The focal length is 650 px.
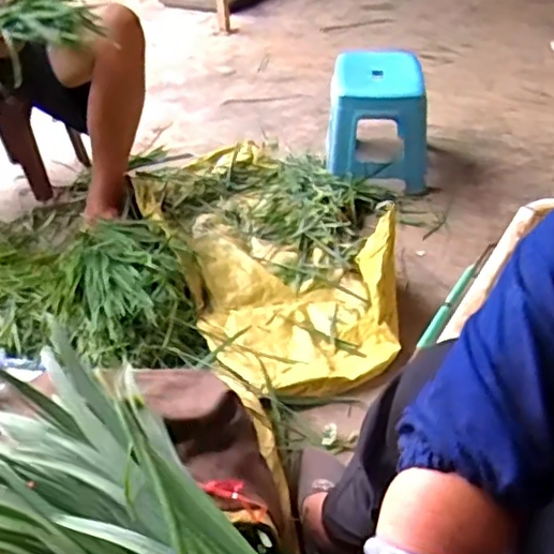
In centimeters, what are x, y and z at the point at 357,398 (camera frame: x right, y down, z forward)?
(14.3, 21.5, 114.5)

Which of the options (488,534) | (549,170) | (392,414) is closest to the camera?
(488,534)

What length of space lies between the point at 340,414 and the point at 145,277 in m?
0.46

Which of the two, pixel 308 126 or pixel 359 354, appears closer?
pixel 359 354

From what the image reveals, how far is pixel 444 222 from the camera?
1576mm

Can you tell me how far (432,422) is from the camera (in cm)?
36.1

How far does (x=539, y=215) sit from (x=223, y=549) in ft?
2.45

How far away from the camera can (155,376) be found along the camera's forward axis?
0.82 meters

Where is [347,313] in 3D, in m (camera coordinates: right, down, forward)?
(0.143, 0.073, 1.300)

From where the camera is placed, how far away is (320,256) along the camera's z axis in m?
1.43

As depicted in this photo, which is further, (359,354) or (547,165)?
(547,165)

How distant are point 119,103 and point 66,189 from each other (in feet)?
1.24

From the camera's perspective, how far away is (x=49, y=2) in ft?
3.60

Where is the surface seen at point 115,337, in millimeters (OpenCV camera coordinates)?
(-289, 108, 1190)

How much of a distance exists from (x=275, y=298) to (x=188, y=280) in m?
0.18

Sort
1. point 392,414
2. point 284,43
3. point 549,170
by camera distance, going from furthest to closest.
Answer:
point 284,43 > point 549,170 > point 392,414

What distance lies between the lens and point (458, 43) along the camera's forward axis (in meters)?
2.59

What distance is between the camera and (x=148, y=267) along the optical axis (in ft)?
4.18

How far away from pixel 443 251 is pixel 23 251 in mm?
974

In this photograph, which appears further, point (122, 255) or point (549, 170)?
point (549, 170)

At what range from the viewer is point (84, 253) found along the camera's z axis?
139.5cm

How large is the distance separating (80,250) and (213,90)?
1058 millimetres

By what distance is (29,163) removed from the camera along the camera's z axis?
1.68 meters
